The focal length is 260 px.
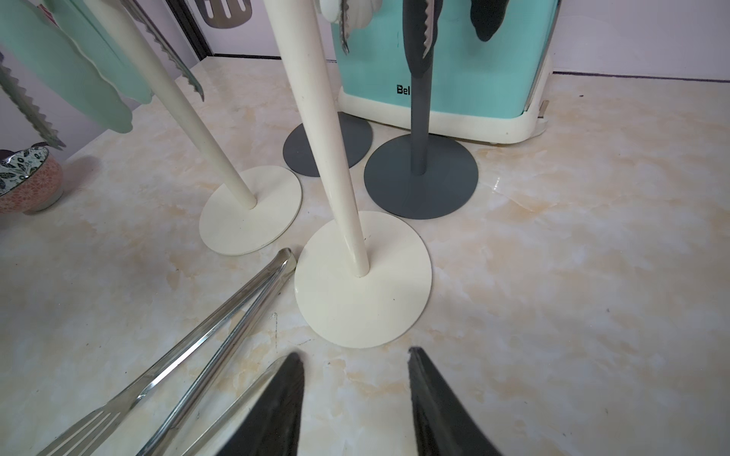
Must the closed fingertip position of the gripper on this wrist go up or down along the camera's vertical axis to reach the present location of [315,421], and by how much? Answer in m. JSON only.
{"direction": "down", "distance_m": 0.097}

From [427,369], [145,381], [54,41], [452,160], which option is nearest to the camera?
[427,369]

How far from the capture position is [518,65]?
253 millimetres

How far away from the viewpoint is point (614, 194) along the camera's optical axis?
26.6 centimetres

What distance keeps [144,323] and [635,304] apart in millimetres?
461

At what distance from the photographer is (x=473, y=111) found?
0.305 meters

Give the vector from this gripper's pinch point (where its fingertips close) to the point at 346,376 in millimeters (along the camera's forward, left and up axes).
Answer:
(119, 8, -72)

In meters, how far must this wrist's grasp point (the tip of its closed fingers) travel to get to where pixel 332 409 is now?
0.142

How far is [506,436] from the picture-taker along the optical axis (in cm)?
17.7

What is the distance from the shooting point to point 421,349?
0.702 ft

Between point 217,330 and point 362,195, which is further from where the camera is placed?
point 362,195

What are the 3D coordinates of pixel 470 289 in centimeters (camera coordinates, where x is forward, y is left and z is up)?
(23.7, -10.6, -6.1)

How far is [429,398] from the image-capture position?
7.4 centimetres

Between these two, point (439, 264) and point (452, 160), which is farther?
point (452, 160)

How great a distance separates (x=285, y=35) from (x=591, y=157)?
36.0cm

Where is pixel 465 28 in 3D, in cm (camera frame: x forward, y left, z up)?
(25.2, -10.9, 17.5)

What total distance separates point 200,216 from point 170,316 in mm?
129

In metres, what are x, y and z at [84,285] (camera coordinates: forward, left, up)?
(0.317, 0.336, -0.077)

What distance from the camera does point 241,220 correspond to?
0.331 meters

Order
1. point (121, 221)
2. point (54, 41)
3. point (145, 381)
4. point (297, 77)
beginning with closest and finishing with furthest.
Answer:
1. point (297, 77)
2. point (54, 41)
3. point (145, 381)
4. point (121, 221)

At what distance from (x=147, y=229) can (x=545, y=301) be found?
0.474 meters

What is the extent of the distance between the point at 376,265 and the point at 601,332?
0.188m

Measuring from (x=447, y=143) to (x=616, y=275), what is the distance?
8.39 inches

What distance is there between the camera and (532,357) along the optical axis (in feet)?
0.656

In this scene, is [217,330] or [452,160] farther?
[452,160]

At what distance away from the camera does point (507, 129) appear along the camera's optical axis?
298 millimetres

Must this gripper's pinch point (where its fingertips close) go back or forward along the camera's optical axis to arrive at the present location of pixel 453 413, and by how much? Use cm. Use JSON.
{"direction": "back", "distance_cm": 3.0}
